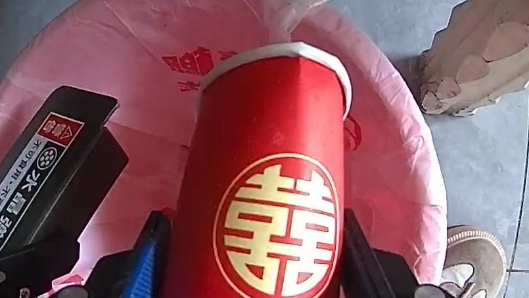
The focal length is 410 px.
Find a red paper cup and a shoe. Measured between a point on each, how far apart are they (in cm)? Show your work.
Red paper cup: pixel (250, 287), depth: about 8.3 cm
Shoe: pixel (476, 260), depth: about 32.5 cm
Gap in the image plane: about 23.8 cm
Depth gap = 32.5 - 8.3 = 24.2 cm
Distance = sqrt(gap in the image plane^2 + depth gap^2) = sqrt(23.8^2 + 24.2^2) = 33.9 cm
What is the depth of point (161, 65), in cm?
27.3
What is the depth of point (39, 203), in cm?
14.2
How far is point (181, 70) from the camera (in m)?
0.285
